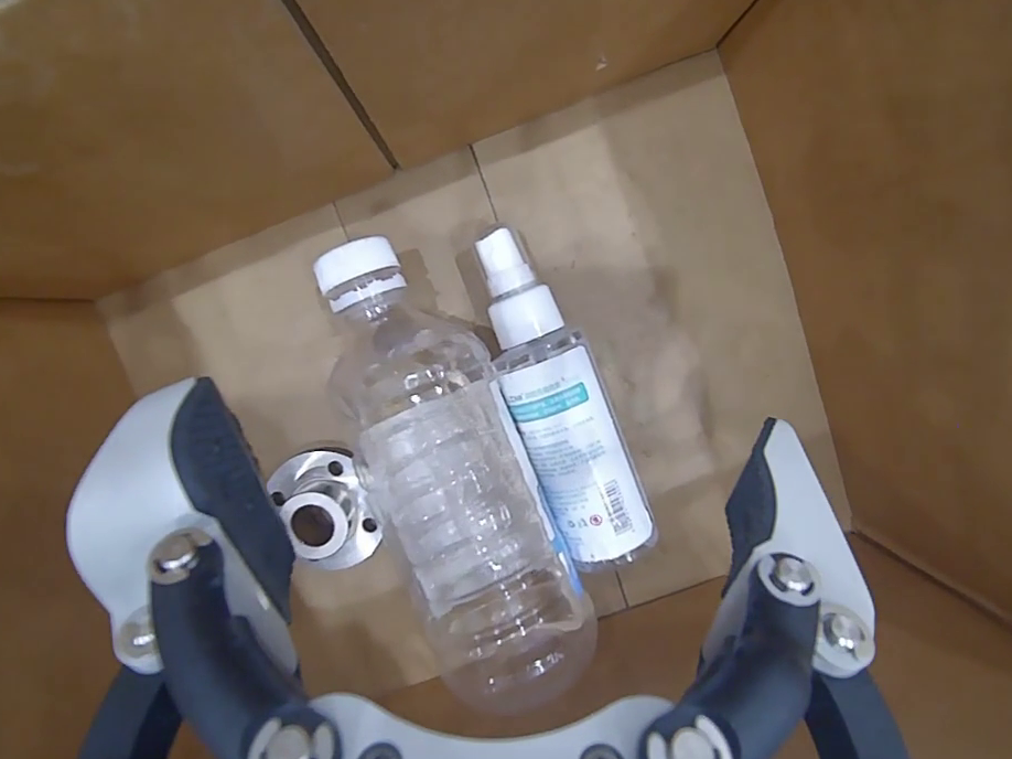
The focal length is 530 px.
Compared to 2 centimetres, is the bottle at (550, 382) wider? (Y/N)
Y
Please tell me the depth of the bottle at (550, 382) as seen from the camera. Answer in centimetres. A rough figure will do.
20
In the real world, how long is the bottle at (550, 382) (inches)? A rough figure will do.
5
